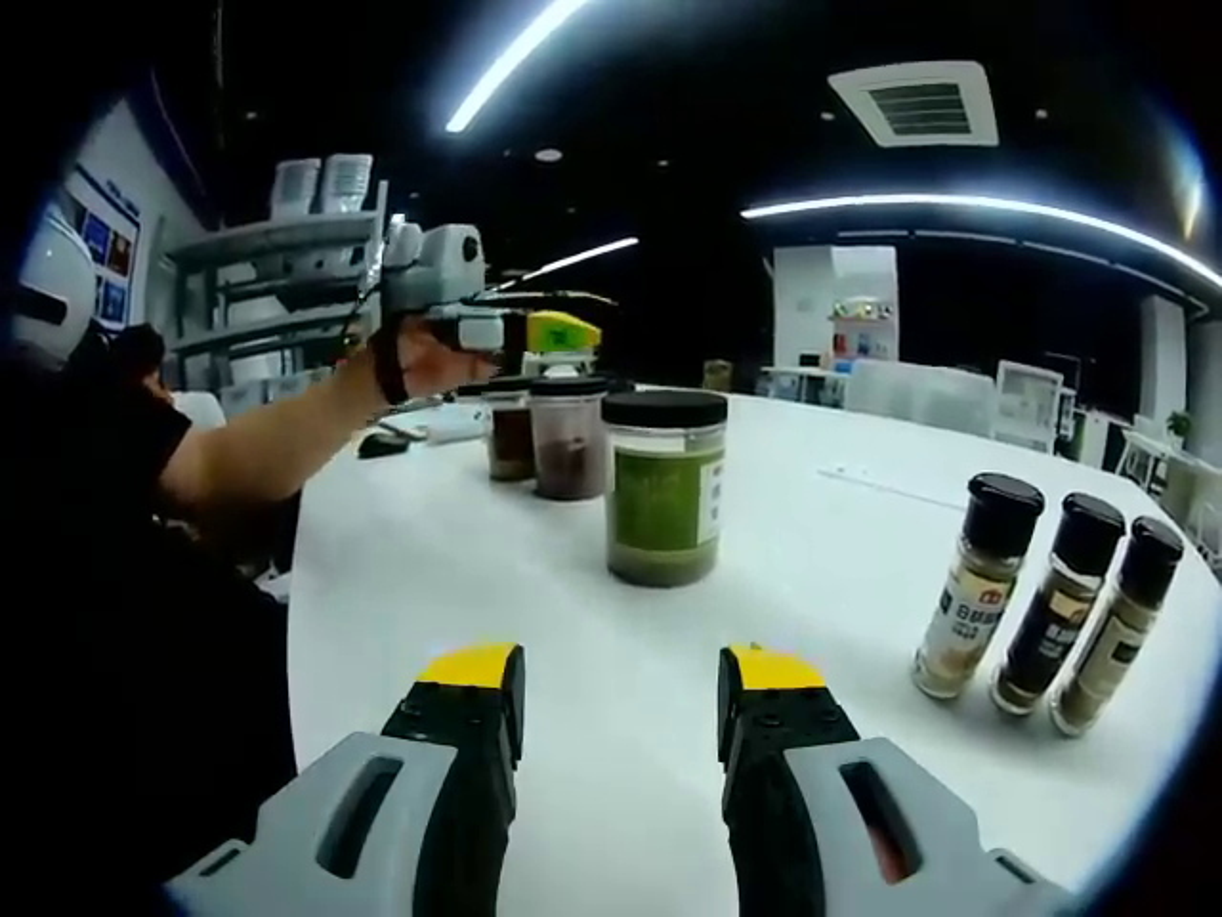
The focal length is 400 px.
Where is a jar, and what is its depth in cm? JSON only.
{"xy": [669, 434], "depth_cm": 23.0}
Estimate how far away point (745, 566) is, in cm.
28.0
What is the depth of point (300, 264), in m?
2.150
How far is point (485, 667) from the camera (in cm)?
8.9
